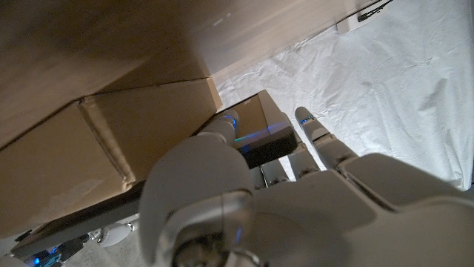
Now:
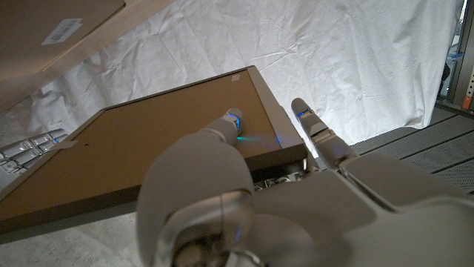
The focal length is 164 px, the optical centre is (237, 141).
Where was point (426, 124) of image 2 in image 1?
[467, 187]
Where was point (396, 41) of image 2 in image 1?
[421, 109]
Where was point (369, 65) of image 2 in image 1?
[397, 129]
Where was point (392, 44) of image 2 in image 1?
[417, 112]
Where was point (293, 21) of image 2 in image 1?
[324, 93]
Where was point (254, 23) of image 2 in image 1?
[291, 94]
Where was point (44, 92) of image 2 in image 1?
hidden
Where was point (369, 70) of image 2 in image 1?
[398, 133]
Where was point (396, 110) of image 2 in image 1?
[431, 171]
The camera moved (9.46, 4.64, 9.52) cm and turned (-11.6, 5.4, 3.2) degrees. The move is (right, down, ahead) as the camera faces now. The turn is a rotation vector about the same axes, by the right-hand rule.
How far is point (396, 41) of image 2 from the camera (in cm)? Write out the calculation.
Match in image 1: (421, 109)
Lens distortion: small, but non-square pixels can throw off triangulation
Depth ≈ 64.0 cm
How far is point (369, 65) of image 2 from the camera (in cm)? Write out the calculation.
Match in image 1: (397, 129)
Lens distortion: small, but non-square pixels can throw off triangulation
Depth ≈ 67.3 cm
